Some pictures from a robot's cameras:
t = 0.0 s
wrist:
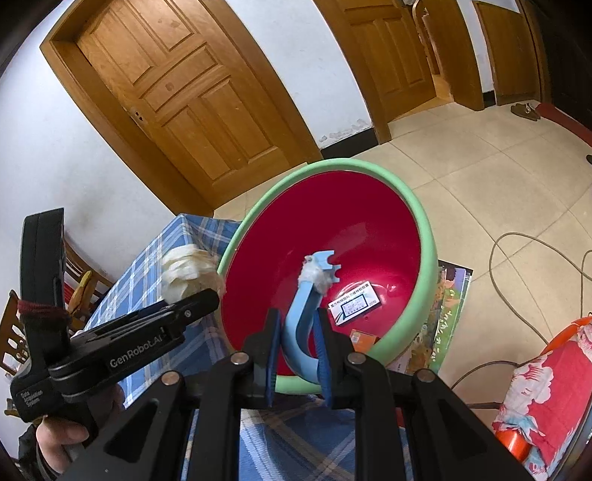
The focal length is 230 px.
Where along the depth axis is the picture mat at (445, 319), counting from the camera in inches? 12.8 in
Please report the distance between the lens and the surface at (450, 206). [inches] 30.0 in
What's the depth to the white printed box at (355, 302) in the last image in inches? 15.5 in
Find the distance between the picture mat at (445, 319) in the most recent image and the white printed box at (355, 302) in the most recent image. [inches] 6.8 in
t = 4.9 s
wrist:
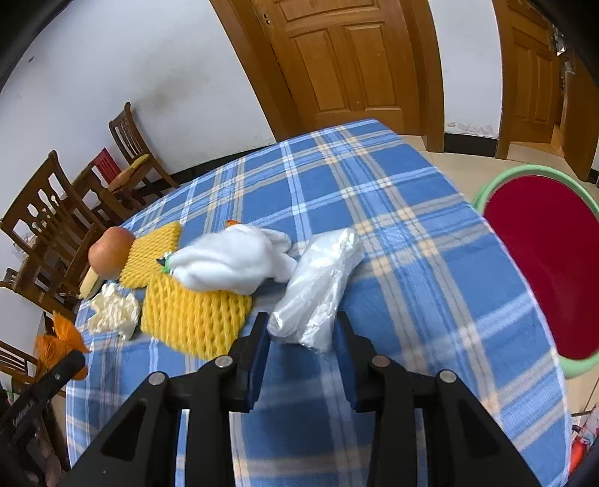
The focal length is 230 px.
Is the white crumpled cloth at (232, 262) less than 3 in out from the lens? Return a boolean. false
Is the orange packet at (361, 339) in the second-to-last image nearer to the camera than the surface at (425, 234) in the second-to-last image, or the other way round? the surface at (425, 234) in the second-to-last image
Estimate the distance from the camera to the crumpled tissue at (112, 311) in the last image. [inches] 6.3 in
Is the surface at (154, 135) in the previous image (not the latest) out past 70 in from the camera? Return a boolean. false
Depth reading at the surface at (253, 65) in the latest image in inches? 33.6 in
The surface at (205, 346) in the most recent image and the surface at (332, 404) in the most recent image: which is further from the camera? the surface at (205, 346) in the most recent image
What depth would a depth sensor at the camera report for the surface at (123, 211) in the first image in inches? 49.3 in
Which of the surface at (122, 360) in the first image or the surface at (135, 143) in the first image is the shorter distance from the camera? the surface at (122, 360) in the first image
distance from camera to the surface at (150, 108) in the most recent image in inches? 44.0 in
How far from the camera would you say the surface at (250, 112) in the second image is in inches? 44.4 in
